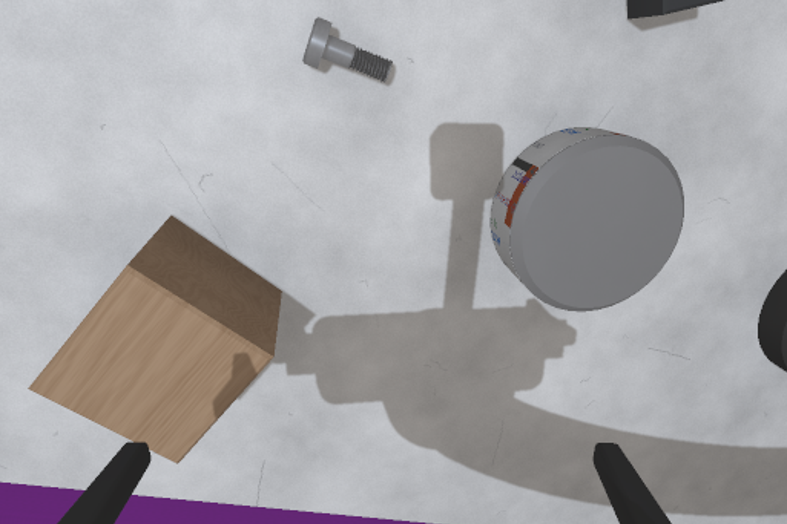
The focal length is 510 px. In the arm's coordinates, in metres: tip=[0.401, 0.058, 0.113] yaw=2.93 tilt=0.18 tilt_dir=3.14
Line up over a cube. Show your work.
Cube: at (167, 343)
Going straight down, the gripper lands at: (340, 255)
Offset right in the picture ~ -0.066 m
Offset up in the picture ~ -0.005 m
Picture right, in the arm's axes = (cos(yaw), sin(yaw)) = (cos(2.93), sin(2.93)) = (-0.978, 0.210)
Picture up, in the arm's axes = (-sin(yaw), cos(yaw)) = (-0.210, -0.978)
Move = offset right * picture right + offset up * picture up = -0.066 * (-0.978, 0.210) + (-0.005) * (-0.210, -0.978) = (0.066, -0.009) m
Goal = tip + move = (0.401, 0.058) + (0.066, -0.009) = (0.467, 0.049) m
Distance to move = sqrt(0.066**2 + (-0.009)**2) = 0.067 m
Lined up to begin with (within 0.02 m)? 0.067 >= 0.02, so no
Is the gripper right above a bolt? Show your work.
Bolt: at (342, 52)
Going straight down, the gripper lands at: (340, 255)
Offset right in the picture ~ 0.004 m
Offset up in the picture ~ 0.094 m
Picture right, in the arm's axes = (cos(yaw), sin(yaw)) = (cos(2.93), sin(2.93)) = (-0.978, 0.210)
Picture up, in the arm's axes = (-sin(yaw), cos(yaw)) = (-0.210, -0.978)
Move = offset right * picture right + offset up * picture up = 0.004 * (-0.978, 0.210) + 0.094 * (-0.210, -0.978) = (-0.024, -0.091) m
Goal = tip + move = (0.401, 0.058) + (-0.024, -0.091) = (0.377, -0.033) m
Distance to move = sqrt((-0.024)**2 + (-0.091)**2) = 0.094 m
Lined up (within 0.02 m)? 0.094 >= 0.02, so no
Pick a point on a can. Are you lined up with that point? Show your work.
Can: at (586, 216)
Going straight down, the gripper lands at: (340, 255)
Offset right in the picture ~ 0.107 m
Offset up in the picture ~ 0.024 m
Picture right, in the arm's axes = (cos(yaw), sin(yaw)) = (cos(2.93), sin(2.93)) = (-0.978, 0.210)
Picture up, in the arm's axes = (-sin(yaw), cos(yaw)) = (-0.210, -0.978)
Move = offset right * picture right + offset up * picture up = 0.107 * (-0.978, 0.210) + 0.024 * (-0.210, -0.978) = (-0.110, -0.001) m
Goal = tip + move = (0.401, 0.058) + (-0.110, -0.001) = (0.291, 0.057) m
Distance to move = sqrt((-0.110)**2 + (-0.001)**2) = 0.110 m
Lined up (within 0.02 m)? 0.110 >= 0.02, so no
